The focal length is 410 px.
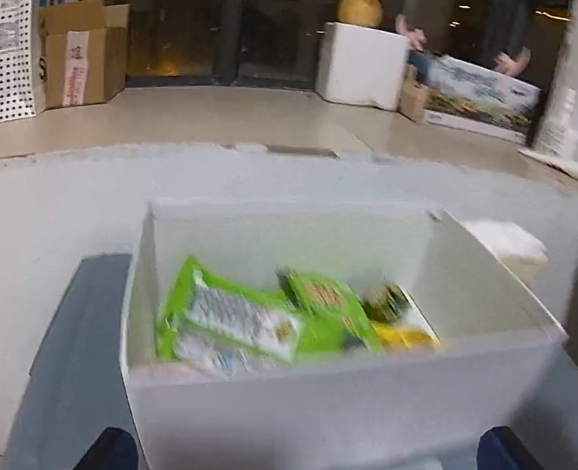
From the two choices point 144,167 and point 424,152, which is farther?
point 424,152

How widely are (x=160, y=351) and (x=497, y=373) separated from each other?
0.267 meters

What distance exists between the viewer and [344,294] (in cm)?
38.7

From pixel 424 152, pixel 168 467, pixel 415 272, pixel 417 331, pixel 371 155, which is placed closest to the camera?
pixel 168 467

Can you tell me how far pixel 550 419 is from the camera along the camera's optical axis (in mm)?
306

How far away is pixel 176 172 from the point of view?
489mm

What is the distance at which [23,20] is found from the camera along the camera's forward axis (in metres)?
0.552

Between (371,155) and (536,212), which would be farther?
(536,212)

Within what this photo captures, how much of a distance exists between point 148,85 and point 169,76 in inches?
2.20

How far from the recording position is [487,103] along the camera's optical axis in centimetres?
82.5

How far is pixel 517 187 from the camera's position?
0.580 m

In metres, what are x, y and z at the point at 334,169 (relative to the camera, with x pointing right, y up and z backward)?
(0.057, 0.084, -0.523)

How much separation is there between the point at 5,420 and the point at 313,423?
2.498 ft

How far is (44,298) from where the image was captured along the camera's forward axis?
52.6 centimetres

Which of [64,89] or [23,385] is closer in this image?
[23,385]

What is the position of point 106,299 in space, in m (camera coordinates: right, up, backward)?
(-0.195, -0.062, -0.406)

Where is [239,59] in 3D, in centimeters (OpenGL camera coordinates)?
(-12.4, 43.5, -95.0)

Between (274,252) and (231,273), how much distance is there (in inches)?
1.77

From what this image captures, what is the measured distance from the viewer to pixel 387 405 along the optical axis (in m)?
0.219

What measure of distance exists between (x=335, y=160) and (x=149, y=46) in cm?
66.4

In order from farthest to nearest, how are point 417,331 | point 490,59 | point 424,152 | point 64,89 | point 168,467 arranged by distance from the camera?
point 490,59, point 64,89, point 424,152, point 417,331, point 168,467

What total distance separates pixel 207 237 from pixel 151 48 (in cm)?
75.5

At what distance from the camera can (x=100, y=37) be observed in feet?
2.143
